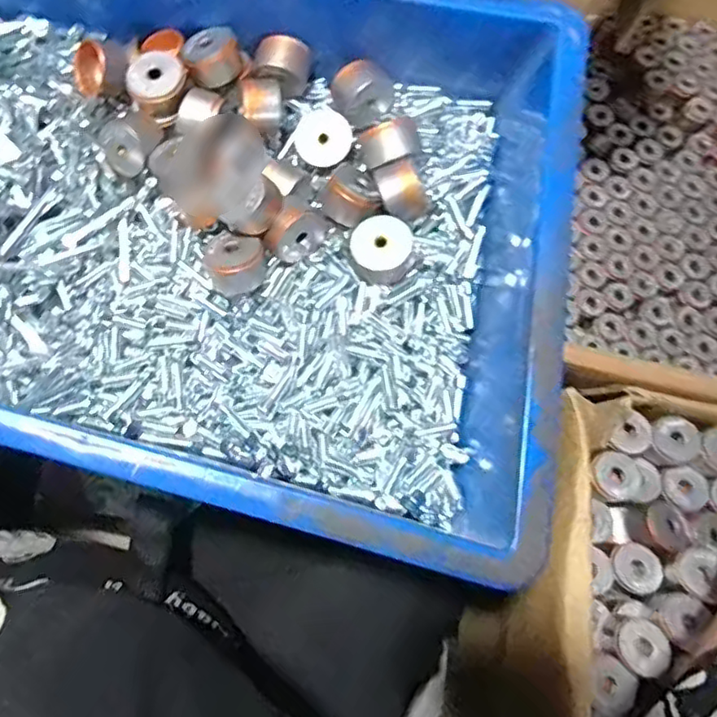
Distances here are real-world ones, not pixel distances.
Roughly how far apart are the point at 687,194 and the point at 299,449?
0.43 m

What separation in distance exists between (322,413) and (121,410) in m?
0.12

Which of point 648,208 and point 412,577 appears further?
point 648,208

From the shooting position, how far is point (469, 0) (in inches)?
13.43

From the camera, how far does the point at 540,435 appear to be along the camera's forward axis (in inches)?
11.98

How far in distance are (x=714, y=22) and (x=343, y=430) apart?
53.8 centimetres

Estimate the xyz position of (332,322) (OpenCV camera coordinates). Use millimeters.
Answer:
(-19, -24, 388)

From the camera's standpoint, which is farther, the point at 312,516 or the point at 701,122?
the point at 701,122

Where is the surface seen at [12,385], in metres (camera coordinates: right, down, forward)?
(-0.204, 0.017, 0.345)

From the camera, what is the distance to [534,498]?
300 mm

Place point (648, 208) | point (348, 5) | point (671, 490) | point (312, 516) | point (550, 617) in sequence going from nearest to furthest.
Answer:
point (312, 516) → point (348, 5) → point (550, 617) → point (671, 490) → point (648, 208)

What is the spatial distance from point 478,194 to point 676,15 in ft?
1.21

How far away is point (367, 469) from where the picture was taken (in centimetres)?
36.1

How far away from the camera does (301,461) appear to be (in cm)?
35.9

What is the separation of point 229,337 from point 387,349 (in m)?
0.10

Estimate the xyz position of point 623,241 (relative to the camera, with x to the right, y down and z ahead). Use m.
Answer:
(0.215, -0.104, 0.573)

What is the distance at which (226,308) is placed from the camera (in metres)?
0.38

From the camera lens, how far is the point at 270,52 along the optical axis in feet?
1.21

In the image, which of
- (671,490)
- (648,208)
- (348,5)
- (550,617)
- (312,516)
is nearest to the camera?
(312,516)

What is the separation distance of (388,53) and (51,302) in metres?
0.26

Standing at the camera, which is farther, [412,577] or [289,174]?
[412,577]

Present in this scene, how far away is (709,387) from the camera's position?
45.5cm

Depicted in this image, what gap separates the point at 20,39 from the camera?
366 millimetres
